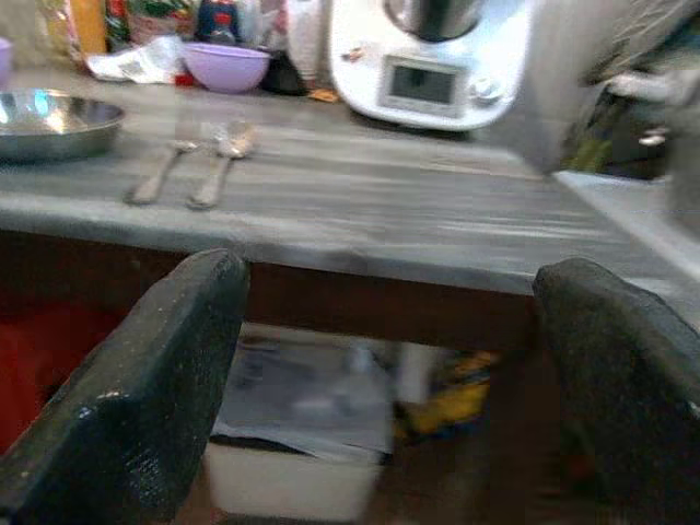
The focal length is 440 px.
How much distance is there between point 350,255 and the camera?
0.289 m

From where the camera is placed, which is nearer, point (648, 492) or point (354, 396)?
point (648, 492)

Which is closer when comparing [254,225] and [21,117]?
[254,225]

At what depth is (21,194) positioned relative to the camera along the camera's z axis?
30.0cm

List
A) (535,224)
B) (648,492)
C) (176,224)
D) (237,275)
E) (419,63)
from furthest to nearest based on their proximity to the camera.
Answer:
(419,63) > (535,224) > (176,224) > (237,275) > (648,492)

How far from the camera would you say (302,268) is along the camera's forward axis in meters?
0.294

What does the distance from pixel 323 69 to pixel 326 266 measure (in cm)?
65.7

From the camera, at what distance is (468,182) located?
1.533 feet

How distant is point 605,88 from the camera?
724 millimetres

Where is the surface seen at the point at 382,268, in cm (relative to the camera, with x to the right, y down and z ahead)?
(2.0, 0.7, 29.0)

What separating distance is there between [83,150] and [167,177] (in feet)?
0.253

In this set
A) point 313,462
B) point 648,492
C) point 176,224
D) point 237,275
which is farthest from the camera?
point 313,462

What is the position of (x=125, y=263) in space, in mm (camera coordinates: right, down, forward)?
(-151, 3, 298)

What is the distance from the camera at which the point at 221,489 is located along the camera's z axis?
2.691ft

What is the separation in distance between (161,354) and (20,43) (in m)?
0.939

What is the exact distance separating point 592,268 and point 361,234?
0.229m

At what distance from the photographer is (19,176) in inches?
12.74

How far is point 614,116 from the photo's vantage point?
0.730 meters

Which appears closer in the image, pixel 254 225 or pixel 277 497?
pixel 254 225

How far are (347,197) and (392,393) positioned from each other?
557 millimetres

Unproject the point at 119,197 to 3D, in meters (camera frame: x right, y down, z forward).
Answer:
(-0.164, -0.043, 0.316)

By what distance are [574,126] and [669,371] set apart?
93.7cm

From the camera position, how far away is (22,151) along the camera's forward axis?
0.332 metres
